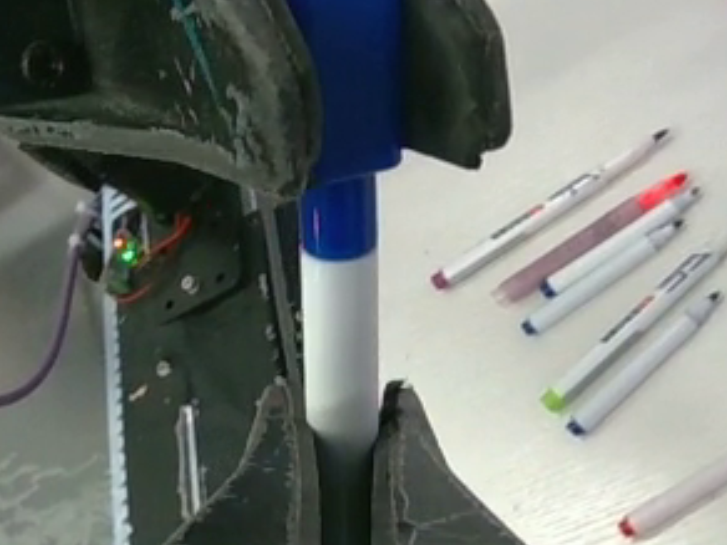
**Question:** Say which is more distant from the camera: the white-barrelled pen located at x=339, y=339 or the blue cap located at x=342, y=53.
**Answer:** the white-barrelled pen

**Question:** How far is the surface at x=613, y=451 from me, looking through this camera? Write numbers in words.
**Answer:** four hundred seventeen millimetres

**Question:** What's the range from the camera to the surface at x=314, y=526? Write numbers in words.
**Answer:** ninety-one millimetres

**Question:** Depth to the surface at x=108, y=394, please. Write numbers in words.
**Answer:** six hundred three millimetres

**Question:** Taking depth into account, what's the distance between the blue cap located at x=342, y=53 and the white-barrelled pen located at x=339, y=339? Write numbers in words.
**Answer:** thirty-seven millimetres

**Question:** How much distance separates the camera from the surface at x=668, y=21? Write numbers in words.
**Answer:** four hundred ninety millimetres

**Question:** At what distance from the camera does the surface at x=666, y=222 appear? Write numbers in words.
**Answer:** four hundred forty-two millimetres

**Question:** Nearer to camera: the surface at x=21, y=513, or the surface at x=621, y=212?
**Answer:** the surface at x=621, y=212

